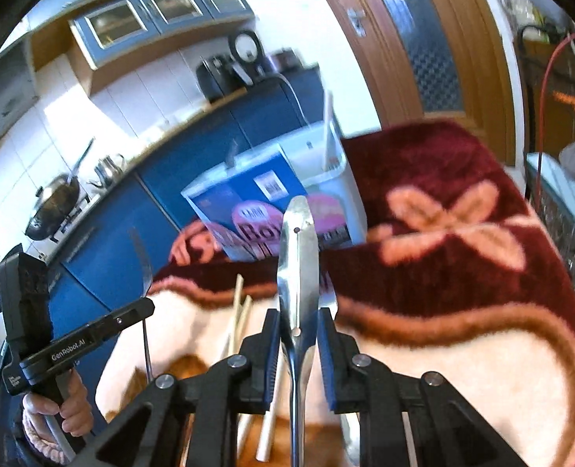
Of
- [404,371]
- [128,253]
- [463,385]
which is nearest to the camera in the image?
[463,385]

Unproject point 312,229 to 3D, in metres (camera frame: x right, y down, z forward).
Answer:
(0.014, -0.002, 0.134)

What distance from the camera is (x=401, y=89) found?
1.073m

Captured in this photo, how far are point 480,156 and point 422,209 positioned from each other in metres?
0.137

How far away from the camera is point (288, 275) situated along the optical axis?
124 millimetres

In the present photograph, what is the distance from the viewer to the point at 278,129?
43.70 inches

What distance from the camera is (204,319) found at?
9.91 inches

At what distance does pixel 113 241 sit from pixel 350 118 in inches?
58.69

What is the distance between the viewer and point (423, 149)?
31.2 cm

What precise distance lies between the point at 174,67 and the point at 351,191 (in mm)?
1520

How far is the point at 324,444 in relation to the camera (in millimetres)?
108

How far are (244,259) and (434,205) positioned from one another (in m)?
0.241

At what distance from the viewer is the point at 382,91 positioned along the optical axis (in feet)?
3.767

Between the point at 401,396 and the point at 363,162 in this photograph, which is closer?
the point at 401,396

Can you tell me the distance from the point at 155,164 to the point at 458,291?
853 mm

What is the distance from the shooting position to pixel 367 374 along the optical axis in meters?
0.065

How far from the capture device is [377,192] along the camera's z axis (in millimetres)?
286

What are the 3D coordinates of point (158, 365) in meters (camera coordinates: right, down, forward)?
(-0.160, 0.155, 0.229)

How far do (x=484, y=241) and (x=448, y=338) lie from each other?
0.098 meters

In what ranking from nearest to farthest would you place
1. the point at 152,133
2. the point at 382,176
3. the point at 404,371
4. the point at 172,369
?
the point at 404,371 → the point at 172,369 → the point at 382,176 → the point at 152,133

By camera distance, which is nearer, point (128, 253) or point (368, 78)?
point (128, 253)

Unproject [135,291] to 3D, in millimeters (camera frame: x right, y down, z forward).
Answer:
(-520, 183, 682)
